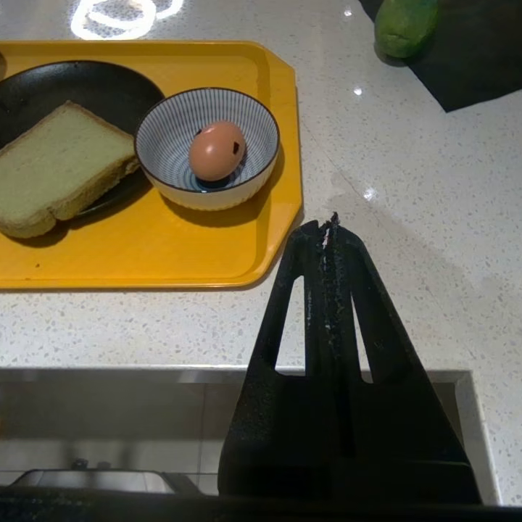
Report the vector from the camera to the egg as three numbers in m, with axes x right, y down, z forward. (-0.048, -0.096, 0.381)
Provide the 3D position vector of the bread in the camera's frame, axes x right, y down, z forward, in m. (-0.181, -0.088, 0.402)
